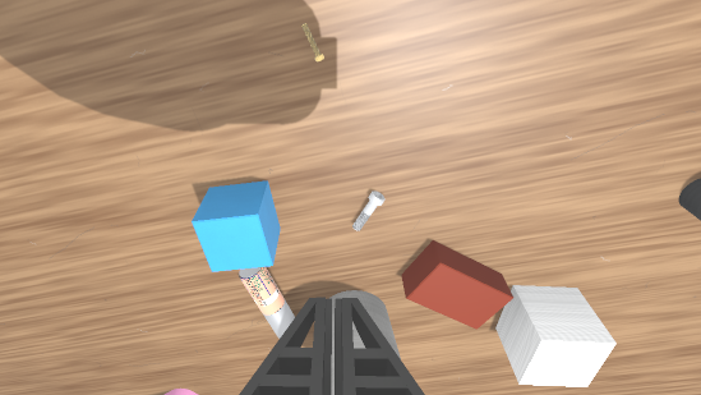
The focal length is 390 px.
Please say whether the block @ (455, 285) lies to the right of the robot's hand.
Yes.
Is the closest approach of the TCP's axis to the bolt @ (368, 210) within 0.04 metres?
No.
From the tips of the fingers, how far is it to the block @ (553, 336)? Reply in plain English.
Straight-line range from the fingertips to the block @ (553, 336): 0.210 metres.
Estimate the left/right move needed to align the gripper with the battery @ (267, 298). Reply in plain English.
The lateral offset of the battery @ (267, 298) from the gripper fingertips is 0.045 metres left.
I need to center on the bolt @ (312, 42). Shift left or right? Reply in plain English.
To grasp the bolt @ (312, 42), the jaws have to slide left.
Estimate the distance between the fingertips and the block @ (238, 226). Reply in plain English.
Distance from the claw tips to the block @ (238, 226) is estimated at 0.123 metres.
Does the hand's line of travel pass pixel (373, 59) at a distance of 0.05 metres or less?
Yes.
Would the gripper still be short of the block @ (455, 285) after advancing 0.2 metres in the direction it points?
No.
